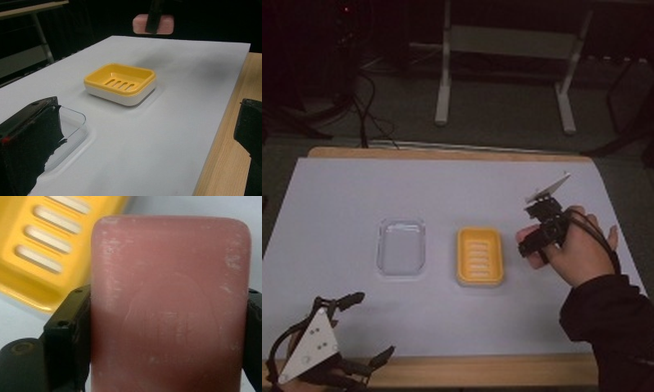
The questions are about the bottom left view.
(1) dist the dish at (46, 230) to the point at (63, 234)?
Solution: 1.4 cm
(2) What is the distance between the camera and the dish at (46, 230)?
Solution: 19.6 cm
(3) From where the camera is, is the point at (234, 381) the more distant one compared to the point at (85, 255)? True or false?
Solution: false
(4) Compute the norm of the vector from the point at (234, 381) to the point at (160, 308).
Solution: 3.2 cm
